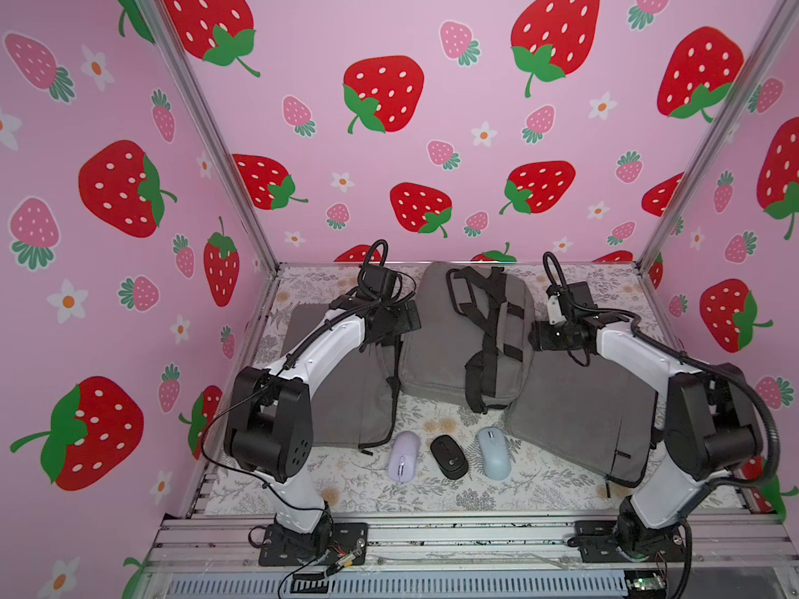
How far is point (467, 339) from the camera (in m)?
0.993
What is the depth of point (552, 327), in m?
0.865
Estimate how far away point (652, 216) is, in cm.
113.8
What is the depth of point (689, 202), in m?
1.063
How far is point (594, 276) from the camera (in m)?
1.217
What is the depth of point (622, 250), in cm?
124.2
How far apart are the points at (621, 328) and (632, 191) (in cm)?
59.4
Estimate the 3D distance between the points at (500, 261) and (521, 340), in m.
0.347
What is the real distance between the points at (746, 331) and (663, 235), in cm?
39.4
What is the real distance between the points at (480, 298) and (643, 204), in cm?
54.5
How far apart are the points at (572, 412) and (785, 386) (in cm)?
40.3
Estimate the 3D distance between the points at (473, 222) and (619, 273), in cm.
49.2
